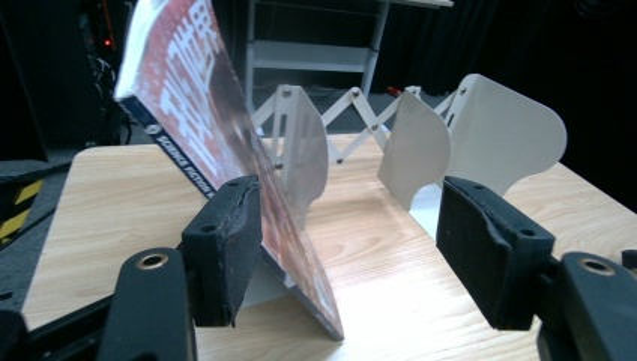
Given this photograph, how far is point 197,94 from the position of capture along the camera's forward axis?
0.186m

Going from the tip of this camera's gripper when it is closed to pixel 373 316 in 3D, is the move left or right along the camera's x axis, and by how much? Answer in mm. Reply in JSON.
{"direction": "right", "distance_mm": 43}

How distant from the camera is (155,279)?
6.1 centimetres

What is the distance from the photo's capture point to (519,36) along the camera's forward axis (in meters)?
1.395

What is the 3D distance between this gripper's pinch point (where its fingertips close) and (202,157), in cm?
6.6

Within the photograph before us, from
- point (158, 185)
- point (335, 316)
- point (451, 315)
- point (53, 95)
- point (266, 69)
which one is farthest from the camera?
point (266, 69)

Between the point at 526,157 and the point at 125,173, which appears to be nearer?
the point at 526,157

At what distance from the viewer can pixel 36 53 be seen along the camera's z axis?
110.7 centimetres

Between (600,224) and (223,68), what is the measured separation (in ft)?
1.870

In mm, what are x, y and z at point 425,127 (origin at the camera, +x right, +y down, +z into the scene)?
(117, -58, 352)

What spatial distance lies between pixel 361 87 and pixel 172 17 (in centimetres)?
202.4

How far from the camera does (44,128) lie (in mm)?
1255

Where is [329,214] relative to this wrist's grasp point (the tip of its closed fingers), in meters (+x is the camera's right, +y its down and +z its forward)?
(0.005, 0.036, 0.299)

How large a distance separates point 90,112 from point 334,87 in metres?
1.549

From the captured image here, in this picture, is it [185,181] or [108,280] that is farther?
[185,181]

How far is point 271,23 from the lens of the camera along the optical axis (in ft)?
5.844

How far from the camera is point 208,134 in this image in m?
0.168

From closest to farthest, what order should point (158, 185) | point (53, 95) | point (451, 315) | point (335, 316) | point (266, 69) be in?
1. point (335, 316)
2. point (451, 315)
3. point (158, 185)
4. point (53, 95)
5. point (266, 69)

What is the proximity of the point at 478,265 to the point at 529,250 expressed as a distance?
15mm

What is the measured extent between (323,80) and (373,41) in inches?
19.72

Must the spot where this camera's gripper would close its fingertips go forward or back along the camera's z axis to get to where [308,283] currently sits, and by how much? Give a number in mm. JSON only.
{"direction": "forward", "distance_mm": 130}

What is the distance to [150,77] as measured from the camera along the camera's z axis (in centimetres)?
12.5

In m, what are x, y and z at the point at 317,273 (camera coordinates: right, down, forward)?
(0.000, 0.086, 0.302)

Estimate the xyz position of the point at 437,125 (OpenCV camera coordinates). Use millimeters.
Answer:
(124, -56, 335)

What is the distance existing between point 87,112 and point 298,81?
4.299 ft

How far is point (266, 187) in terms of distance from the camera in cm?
26.5
